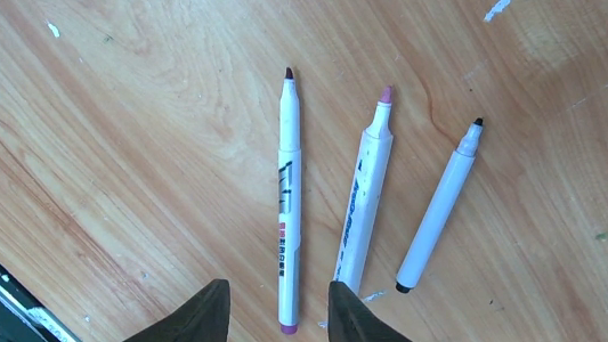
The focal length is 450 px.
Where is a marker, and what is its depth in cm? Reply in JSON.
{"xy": [451, 185], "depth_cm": 18.3}
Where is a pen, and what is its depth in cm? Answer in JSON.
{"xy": [289, 157], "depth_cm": 19.0}
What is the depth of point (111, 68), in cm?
19.6
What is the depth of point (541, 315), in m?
0.21
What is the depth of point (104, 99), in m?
0.20
